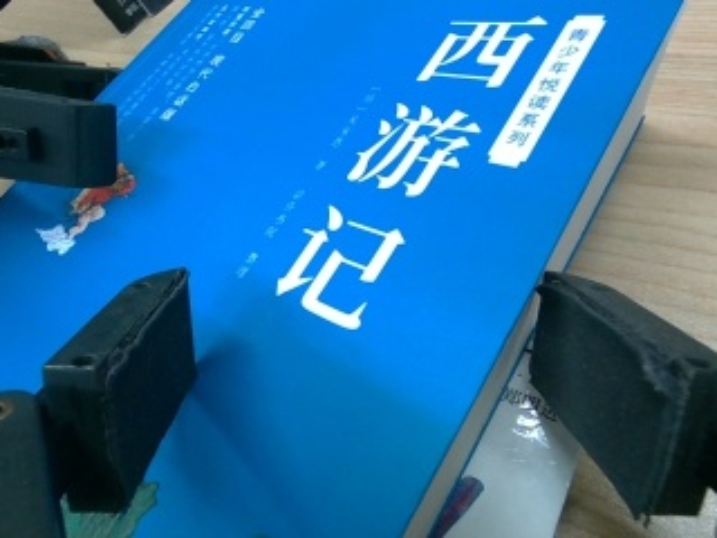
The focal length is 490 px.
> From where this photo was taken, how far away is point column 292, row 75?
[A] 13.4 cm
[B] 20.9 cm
[A] 13.4 cm
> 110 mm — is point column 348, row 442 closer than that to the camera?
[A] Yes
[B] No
[A] Yes
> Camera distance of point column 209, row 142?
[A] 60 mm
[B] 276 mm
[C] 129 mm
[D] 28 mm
[C] 129 mm
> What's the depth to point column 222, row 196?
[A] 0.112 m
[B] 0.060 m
[A] 0.112 m
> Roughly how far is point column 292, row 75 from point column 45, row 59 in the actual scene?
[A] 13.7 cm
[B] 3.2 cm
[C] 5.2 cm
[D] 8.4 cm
[A] 13.7 cm
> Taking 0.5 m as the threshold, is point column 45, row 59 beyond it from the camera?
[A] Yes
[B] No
[B] No
